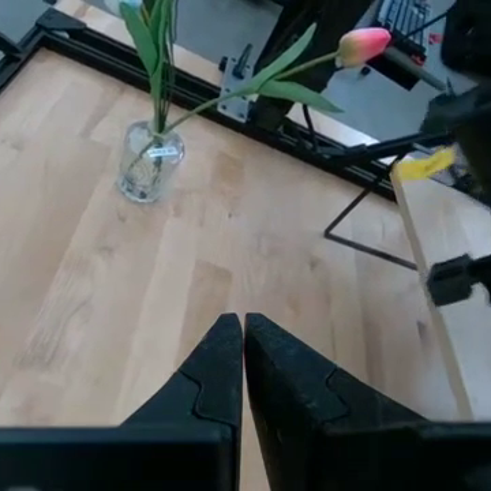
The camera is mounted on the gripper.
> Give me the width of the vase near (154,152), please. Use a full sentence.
The true width of the vase near (154,152) is 6 centimeters.
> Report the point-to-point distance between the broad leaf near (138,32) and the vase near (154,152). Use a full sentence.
The estimated distance from the vase near (154,152) to the broad leaf near (138,32) is 13 centimeters.
